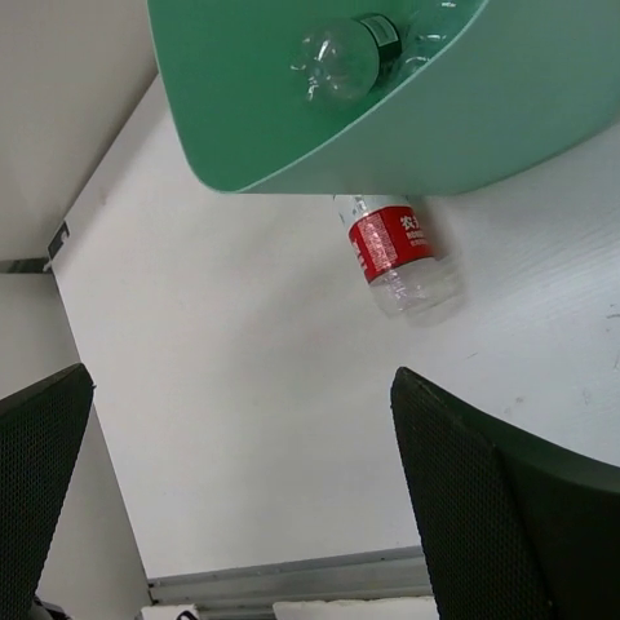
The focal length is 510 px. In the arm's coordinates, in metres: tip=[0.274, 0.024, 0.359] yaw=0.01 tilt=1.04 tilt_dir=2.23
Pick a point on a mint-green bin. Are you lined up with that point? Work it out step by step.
Mint-green bin: pixel (535, 76)
Where the gripper would land, going straight down: (575, 302)
Gap right in the picture ≈ 0.018 m (measured parallel to the ground, though from here the point appears left of the landing spot)
Gap up in the picture ≈ 0.121 m
Picture right, in the arm's axes = (cos(yaw), sin(yaw)) = (cos(0.01), sin(0.01)) = (1.000, 0.010)
Picture up, in the arm's axes = (-sin(yaw), cos(yaw)) = (-0.010, 1.000)
Move = gap right × picture right + gap up × picture up = 0.018 × (1.000, 0.010) + 0.121 × (-0.010, 1.000) = (0.017, 0.121) m
New position = tip + move = (0.274, 0.024) + (0.017, 0.121) = (0.291, 0.145) m
Distance to move = √(0.017² + 0.121²) = 0.122 m
Lined up (within 0.02 m)? 0.122 ≥ 0.02, so no
